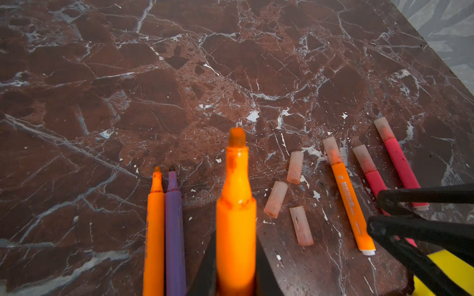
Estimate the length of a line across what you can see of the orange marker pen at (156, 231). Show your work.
True span ≈ 1.5 cm
Edges: (146, 231), (164, 231)
Span in pixels = 164 - 146 = 18 px
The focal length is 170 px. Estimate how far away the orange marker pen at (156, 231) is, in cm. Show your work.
Depth = focal length * true span / span in pixels = 170 * 1.5 / 18 = 14.2 cm
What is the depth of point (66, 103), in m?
0.182
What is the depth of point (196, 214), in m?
0.170
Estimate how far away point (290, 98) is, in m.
0.258
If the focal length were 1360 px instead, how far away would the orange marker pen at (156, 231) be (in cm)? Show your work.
Depth = focal length * true span / span in pixels = 1360 * 1.5 / 18 = 113.3 cm
